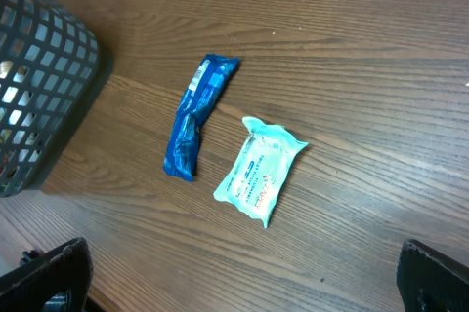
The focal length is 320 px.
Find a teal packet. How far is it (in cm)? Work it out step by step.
Position in the image: (250, 186)
Opposite edges: (237, 207), (278, 125)
Size in the image = √((278 - 237)² + (207 - 125)²) = 92 px
True size ≈ 11.6 cm
Depth = focal length · true size / size in the image = 320 · 11.6 / 92 = 40.3 cm
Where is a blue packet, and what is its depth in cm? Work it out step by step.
Position in the image: (218, 66)
Opposite edges: (173, 175), (219, 56)
Size in the image = √((219 - 173)² + (175 - 56)²) = 128 px
True size ≈ 18.4 cm
Depth = focal length · true size / size in the image = 320 · 18.4 / 128 = 46.0 cm
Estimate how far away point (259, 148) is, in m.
0.398
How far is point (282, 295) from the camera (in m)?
0.379
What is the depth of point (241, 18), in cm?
47.0
